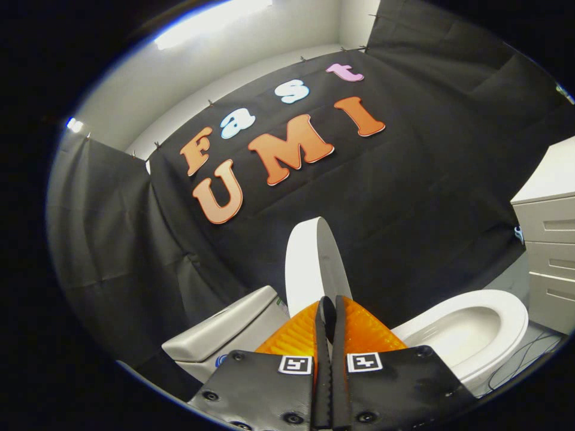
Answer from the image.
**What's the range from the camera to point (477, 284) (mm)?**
640 mm

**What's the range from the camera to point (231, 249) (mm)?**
1111 mm

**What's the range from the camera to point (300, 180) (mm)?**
1002 mm

